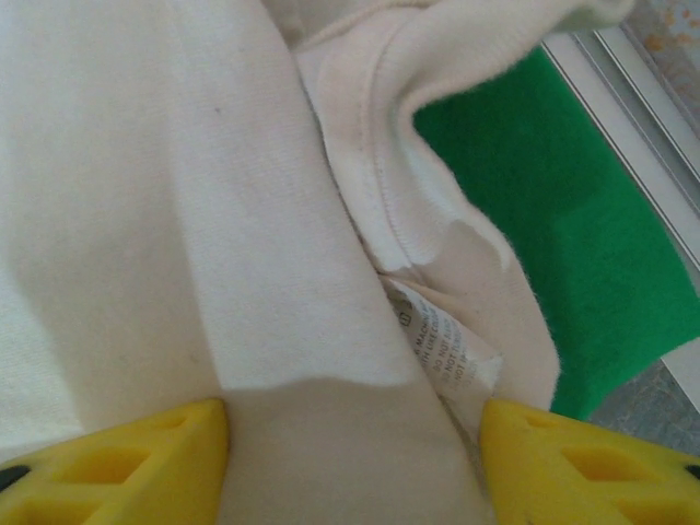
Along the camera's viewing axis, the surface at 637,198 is 11 centimeters out.
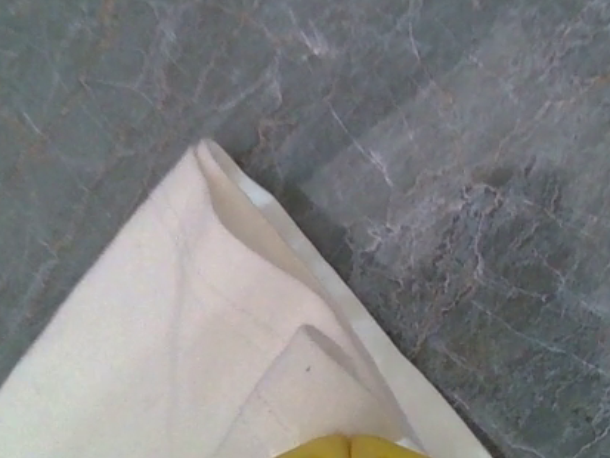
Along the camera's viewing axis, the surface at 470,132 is 16 centimeters out.
